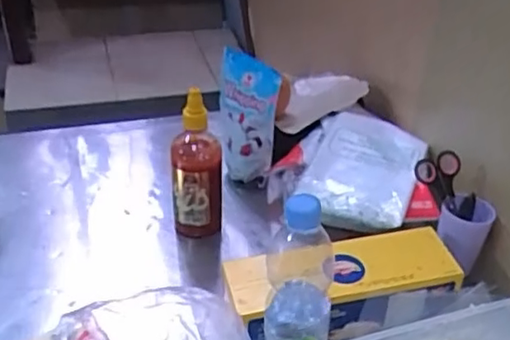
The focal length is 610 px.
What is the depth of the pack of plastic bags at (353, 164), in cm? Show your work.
Edge pixels: (378, 118), (341, 228)
Physical span ≈ 17.3 cm
Span in the image = √((378 - 341)² + (228 - 118)²) = 116 px
Depth = focal length × physical span / span in the image = 610 × 17.3 / 116 = 91.0 cm
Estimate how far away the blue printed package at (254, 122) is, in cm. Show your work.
Edge pixels: (253, 57), (238, 181)
Physical span ≈ 19.4 cm
Span in the image = √((253 - 238)² + (181 - 57)²) = 125 px
Depth = focal length × physical span / span in the image = 610 × 19.4 / 125 = 94.7 cm
